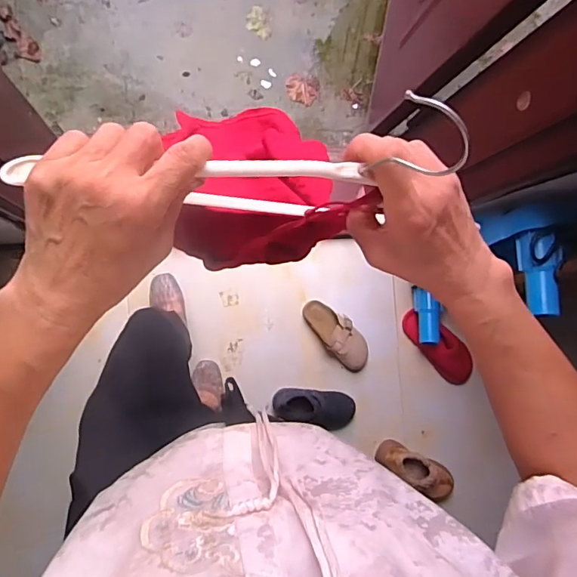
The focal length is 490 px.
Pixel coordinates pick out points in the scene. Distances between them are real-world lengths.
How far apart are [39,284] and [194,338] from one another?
1.060 metres

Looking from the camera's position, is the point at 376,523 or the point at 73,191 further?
the point at 376,523

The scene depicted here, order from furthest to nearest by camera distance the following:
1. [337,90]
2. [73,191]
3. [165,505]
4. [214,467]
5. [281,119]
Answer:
1. [337,90]
2. [281,119]
3. [214,467]
4. [165,505]
5. [73,191]

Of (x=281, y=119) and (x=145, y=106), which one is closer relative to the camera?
(x=281, y=119)

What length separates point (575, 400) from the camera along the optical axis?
37.5 cm

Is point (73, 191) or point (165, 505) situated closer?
point (73, 191)

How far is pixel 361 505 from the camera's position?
1.058 ft

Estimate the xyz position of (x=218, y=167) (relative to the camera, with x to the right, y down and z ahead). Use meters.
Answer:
(-0.044, -0.076, 0.307)

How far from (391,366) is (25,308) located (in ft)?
4.055

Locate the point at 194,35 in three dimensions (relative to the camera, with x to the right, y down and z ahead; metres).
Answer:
(-0.253, -0.681, 1.312)

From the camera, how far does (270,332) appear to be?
1.381 m

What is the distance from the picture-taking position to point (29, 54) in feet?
4.032

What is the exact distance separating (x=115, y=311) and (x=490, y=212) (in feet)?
3.022

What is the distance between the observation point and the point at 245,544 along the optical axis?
28.0cm

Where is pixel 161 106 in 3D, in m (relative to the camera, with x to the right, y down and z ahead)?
(-0.336, -0.481, 1.285)

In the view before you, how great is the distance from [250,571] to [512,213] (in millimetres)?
907

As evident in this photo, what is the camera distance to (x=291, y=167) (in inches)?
12.41

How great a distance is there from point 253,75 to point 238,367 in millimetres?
813

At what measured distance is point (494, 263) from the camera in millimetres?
367

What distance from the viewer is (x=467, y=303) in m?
0.361

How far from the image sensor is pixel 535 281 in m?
0.930

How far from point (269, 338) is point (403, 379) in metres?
0.408

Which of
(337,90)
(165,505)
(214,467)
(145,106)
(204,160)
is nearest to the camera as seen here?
(204,160)
